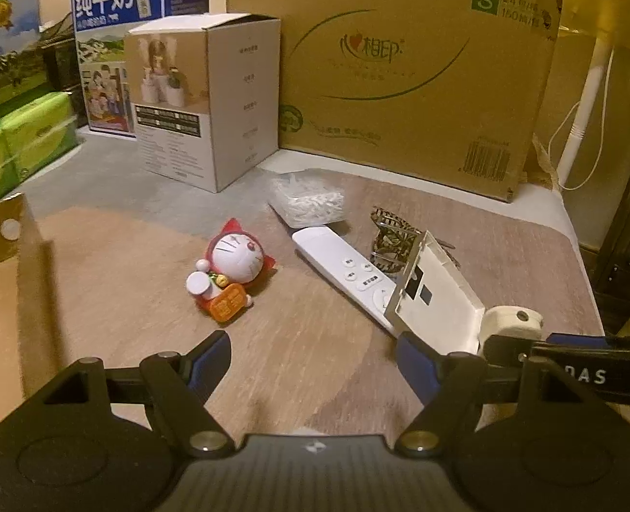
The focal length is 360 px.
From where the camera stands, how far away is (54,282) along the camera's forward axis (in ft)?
0.87

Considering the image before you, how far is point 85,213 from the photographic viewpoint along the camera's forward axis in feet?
1.13

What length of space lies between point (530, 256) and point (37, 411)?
15.76 inches

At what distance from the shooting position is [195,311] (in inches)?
10.34

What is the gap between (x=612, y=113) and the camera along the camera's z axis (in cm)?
61.7

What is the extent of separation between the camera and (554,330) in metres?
0.26

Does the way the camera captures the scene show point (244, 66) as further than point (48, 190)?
No

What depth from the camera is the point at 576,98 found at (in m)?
0.65

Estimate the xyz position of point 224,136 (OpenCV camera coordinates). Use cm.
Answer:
(-9.5, -12.5, 35.8)

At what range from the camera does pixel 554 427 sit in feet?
0.18

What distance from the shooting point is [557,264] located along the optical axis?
0.33 metres

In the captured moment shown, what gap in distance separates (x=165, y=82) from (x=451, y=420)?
37.7 centimetres

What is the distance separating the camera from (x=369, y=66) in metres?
0.37

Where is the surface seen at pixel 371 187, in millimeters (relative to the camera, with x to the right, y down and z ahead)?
(65, -80, 414)

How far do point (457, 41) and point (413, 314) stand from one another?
0.29 m

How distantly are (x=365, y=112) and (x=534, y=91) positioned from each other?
0.20 meters

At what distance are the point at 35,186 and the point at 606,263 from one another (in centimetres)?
124.2

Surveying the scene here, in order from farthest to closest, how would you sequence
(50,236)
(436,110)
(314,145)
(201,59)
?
(314,145), (436,110), (50,236), (201,59)

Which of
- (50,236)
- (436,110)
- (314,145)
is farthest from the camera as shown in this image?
(314,145)

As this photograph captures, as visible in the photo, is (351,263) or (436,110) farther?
(436,110)

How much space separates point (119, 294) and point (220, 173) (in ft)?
0.57

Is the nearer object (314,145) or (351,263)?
(351,263)

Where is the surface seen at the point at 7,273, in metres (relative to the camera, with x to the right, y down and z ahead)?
(-0.302, 0.019, 0.261)
